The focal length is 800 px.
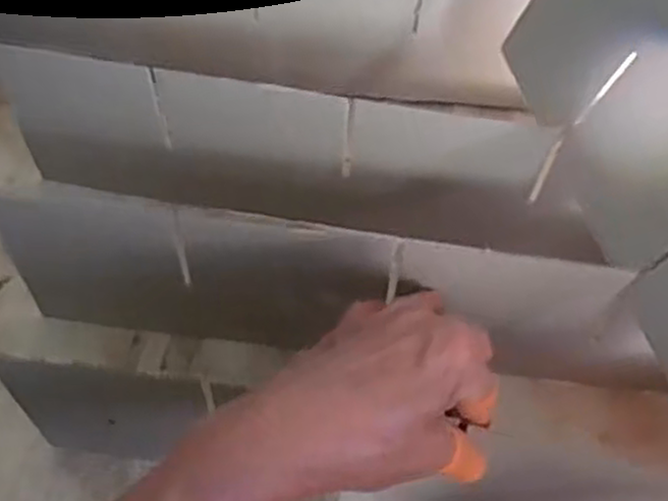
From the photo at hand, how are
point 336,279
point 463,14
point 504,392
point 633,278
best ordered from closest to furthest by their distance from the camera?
1. point 633,278
2. point 336,279
3. point 504,392
4. point 463,14

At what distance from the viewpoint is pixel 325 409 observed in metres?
0.28

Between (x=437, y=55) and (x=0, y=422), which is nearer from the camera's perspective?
(x=0, y=422)

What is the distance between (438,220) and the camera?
53.1 cm

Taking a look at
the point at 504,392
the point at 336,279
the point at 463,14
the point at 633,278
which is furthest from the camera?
the point at 463,14

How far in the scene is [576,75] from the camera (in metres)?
0.43

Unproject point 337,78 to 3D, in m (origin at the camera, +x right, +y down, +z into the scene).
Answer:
(0.003, -0.129, 0.600)

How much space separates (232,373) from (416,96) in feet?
0.82

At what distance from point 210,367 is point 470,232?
0.630 feet

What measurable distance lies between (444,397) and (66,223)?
9.17 inches

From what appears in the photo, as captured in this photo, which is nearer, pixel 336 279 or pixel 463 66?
pixel 336 279

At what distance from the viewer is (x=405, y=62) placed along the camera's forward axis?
0.59 m

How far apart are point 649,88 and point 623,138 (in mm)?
28

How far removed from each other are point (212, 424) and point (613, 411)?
11.62 inches

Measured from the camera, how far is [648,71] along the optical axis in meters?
0.39

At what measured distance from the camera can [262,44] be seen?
0.59 meters

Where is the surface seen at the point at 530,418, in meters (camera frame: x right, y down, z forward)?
(0.117, 0.101, 0.483)

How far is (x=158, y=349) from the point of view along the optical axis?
502 mm

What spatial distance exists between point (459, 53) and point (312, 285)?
0.752ft

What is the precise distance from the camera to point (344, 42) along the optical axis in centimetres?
58.3

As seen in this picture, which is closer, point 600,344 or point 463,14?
point 600,344

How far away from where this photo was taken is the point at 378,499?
1.502 feet

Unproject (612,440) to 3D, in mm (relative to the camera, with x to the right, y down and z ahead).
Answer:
(167, 114, 486)
